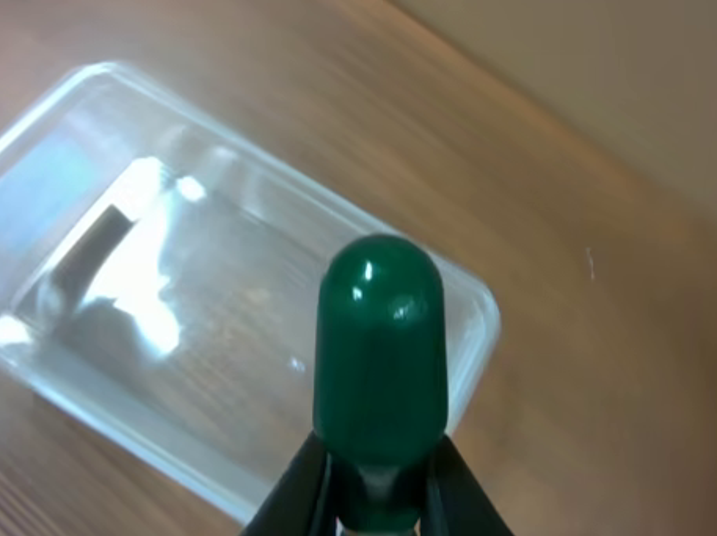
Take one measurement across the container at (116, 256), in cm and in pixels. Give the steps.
Real size ≈ 24.8 cm
Edges: (59, 407), (232, 132)
Apparent size = √((232 - 59)² + (407 - 132)²) = 325 px
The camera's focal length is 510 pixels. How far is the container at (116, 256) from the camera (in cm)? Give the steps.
Distance from the camera = focal length · real size / apparent size = 510 · 24.8 / 325 = 38.9 cm
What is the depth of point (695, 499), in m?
0.41
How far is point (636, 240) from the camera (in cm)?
47.3
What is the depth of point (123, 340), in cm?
36.9
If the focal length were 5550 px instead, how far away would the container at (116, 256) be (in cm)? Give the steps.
Distance from the camera = focal length · real size / apparent size = 5550 · 24.8 / 325 = 423.5 cm
